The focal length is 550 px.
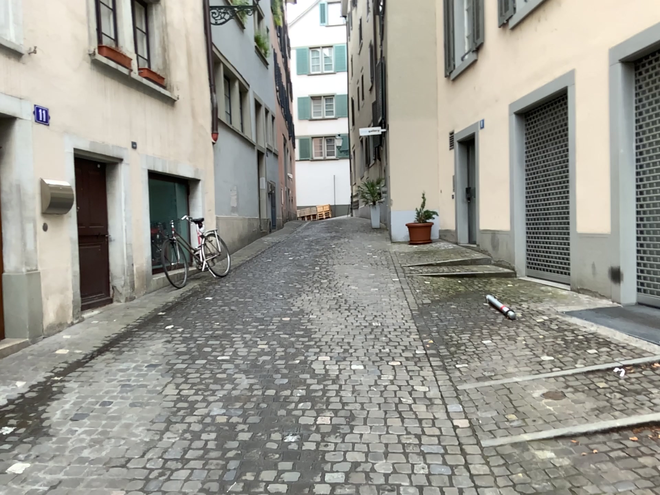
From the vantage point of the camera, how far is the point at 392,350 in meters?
4.53

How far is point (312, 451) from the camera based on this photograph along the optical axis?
9.52ft

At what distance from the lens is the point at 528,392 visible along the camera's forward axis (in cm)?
350

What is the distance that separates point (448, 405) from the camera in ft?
11.2

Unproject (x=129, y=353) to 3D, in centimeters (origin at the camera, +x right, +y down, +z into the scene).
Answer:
(-165, 89, 462)

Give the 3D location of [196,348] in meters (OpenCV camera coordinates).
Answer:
(-1.11, 0.87, 4.72)

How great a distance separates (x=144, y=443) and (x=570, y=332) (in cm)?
350

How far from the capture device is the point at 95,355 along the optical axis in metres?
4.56

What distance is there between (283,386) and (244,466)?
41.3 inches

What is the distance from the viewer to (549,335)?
4.62m

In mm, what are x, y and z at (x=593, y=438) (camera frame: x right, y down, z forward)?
(1423, 1010, 2900)

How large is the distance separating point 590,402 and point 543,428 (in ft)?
1.54

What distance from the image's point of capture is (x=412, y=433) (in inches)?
121

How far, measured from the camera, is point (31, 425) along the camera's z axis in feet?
10.6

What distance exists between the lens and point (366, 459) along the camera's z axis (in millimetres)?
2812
